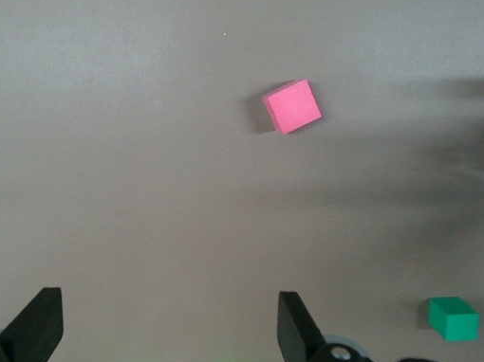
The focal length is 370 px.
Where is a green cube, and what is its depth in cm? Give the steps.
Pixel: (453, 318)
Edge pixels: (453, 297), (453, 341)
Size in pixels = 341 − 297 = 44 px
Physical size ≈ 7.3 cm
Distance = focal length × physical size / size in pixels = 370 × 7.3 / 44 = 61.4 cm
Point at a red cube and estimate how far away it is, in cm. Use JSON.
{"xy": [291, 106], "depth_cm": 52.5}
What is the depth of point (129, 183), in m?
0.62
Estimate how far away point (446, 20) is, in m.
0.54
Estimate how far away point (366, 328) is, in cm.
66.2
